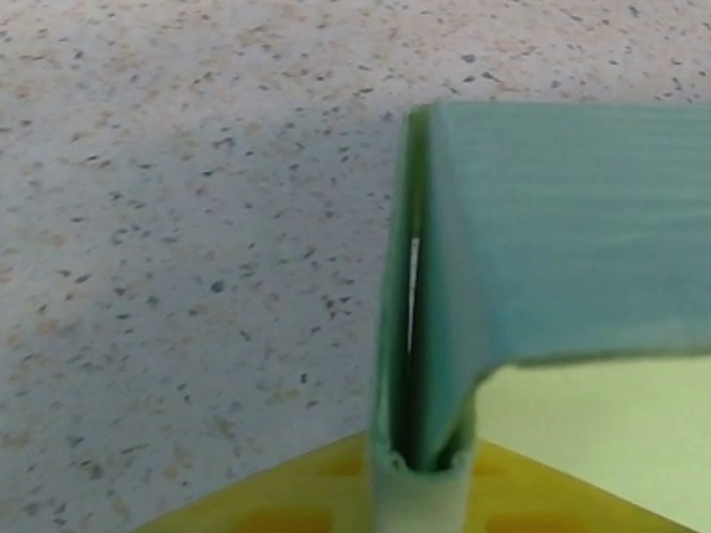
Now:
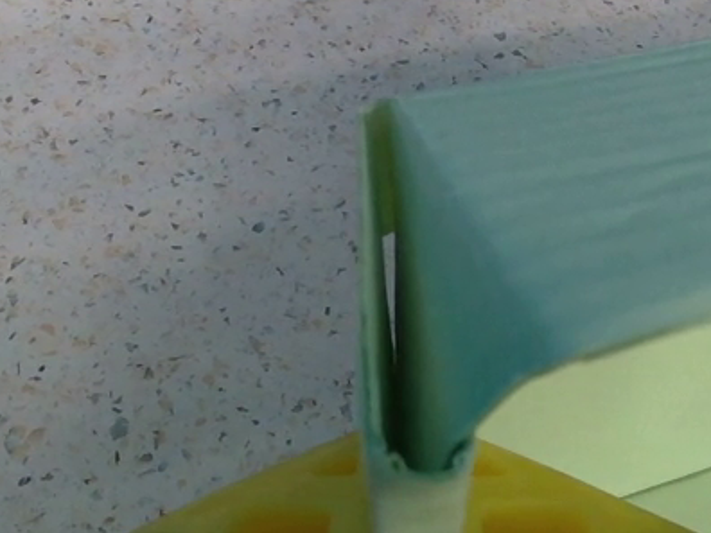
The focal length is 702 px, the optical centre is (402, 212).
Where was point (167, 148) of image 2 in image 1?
[106, 200]
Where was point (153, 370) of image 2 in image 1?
[102, 467]
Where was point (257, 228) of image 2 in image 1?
[216, 288]
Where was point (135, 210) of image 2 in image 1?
[72, 276]
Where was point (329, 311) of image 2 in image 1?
[305, 379]
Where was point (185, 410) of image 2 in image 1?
[144, 512]
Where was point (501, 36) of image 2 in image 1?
[470, 58]
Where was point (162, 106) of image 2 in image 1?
[98, 153]
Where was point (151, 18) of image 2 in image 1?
[80, 54]
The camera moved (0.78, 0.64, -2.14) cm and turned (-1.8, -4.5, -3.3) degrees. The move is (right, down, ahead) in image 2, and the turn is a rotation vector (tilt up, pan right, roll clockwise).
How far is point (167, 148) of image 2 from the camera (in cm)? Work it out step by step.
Match in image 1: (106, 200)
Lens distortion: small
Corrected for the turn = (106, 200) rotated by (1.8, 4.5, 3.3) degrees = (170, 164)
Parallax in y = 164 - 148 = 16 px
Pixels from centre = 164 - 212 = -48 px
Depth = (focal length * move down - pixels from centre * move ahead) / parallax = (702 * 0.64 - (-48) * (-2.14)) / 16 = (449.28 - 102.72) / 16 = 346.56 / 16 = 21.7 cm
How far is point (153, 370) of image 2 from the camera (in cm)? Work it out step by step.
Match in image 1: (102, 467)
Lens distortion: small
Corrected for the turn = (102, 467) rotated by (1.8, 4.5, 3.3) degrees = (155, 420)
Parallax in y = 420 - 370 = 50 px
Pixels from centre = 420 - 212 = 208 px
Depth = (focal length * move down - pixels from centre * move ahead) / parallax = (702 * 0.64 - 208 * (-2.14)) / 50 = (449.28 - (-445.12)) / 50 = 894.4 / 50 = 17.9 cm
